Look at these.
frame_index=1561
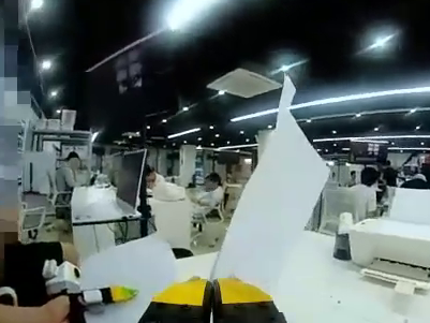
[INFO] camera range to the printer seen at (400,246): 1.6 ft
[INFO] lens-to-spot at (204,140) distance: 17.0 ft
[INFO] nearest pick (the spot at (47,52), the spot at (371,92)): the spot at (47,52)
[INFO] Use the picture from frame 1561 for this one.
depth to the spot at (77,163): 10.7 ft
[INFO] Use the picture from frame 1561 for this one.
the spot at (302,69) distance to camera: 9.8 ft
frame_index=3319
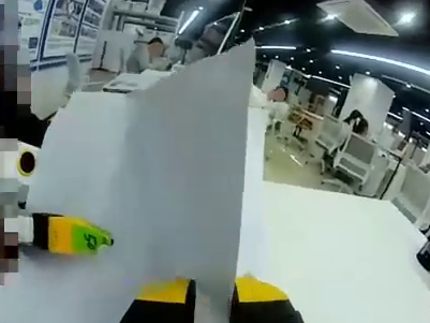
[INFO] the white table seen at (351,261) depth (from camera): 1.1 ft
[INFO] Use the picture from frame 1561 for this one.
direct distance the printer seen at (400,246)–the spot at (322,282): 1.0 ft
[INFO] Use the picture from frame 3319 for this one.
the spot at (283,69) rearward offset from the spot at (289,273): 14.5 ft
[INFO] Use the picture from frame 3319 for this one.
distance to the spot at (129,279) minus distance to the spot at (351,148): -7.6 ft
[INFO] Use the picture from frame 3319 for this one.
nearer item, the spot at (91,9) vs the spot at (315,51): the spot at (91,9)
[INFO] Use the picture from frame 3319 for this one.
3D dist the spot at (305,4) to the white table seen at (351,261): 12.5 ft
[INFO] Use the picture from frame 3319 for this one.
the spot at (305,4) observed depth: 9.0 ft
